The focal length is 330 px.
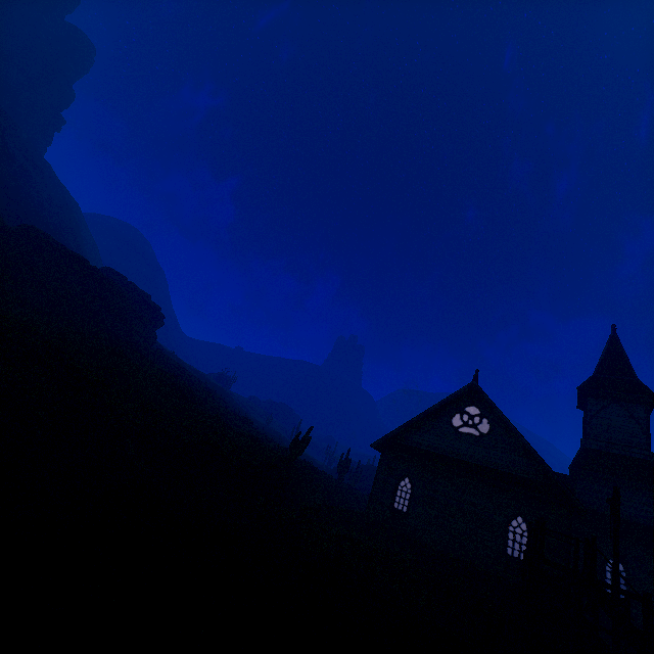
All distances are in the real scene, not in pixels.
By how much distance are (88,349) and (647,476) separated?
110 feet

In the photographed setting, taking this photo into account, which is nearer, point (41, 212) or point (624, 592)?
point (624, 592)

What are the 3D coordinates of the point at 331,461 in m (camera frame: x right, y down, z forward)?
(0.96, 28.10, 68.38)

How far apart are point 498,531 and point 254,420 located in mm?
43660

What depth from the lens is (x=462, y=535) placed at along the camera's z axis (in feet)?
56.1

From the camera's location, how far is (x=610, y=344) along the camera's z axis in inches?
968

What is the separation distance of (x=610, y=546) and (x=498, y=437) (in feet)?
28.1

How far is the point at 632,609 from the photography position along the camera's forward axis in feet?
55.0

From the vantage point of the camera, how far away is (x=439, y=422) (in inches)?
813

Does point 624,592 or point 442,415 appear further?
point 442,415

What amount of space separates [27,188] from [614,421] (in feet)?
226

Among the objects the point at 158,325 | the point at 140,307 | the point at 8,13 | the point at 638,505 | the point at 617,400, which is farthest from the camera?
the point at 8,13

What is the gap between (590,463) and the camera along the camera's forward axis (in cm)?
2050

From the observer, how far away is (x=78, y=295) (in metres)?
27.4

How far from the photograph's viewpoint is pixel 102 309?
100 feet

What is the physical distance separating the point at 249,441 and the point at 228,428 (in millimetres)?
3570

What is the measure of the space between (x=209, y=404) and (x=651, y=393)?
3205cm

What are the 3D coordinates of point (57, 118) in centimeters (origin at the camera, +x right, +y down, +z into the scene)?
(-4660, -3617, 5659)

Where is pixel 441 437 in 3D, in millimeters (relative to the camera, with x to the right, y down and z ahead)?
(7075, 6824, 20125)

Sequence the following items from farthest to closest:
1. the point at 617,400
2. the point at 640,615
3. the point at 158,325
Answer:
1. the point at 158,325
2. the point at 617,400
3. the point at 640,615

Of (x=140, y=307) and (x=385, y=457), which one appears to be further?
(x=140, y=307)

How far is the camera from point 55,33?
5634 centimetres

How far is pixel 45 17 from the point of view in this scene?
55.5 metres
